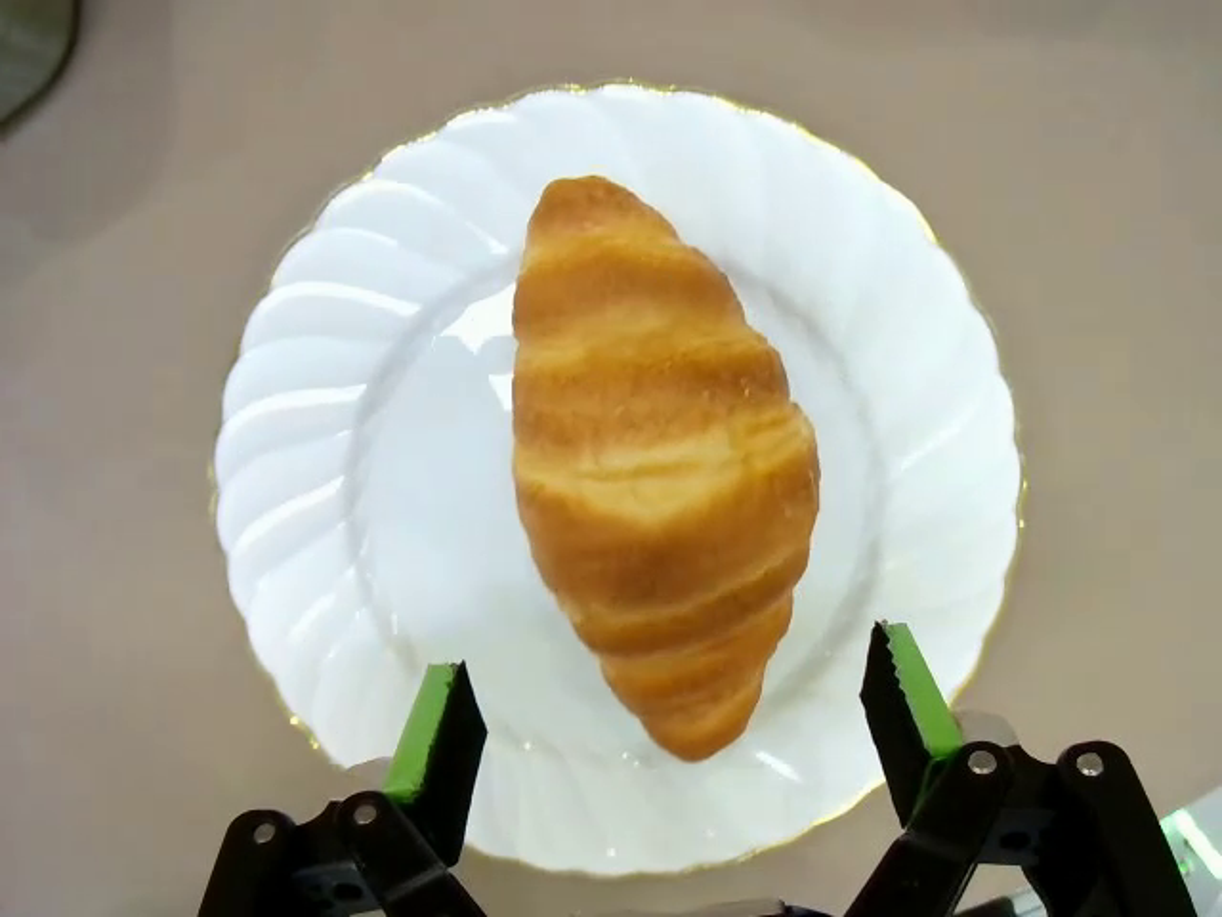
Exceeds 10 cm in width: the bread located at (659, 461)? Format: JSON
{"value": false}
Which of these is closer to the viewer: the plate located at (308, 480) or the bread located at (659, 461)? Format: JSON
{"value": "bread"}
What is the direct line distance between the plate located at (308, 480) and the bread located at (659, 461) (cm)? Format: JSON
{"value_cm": 10.2}
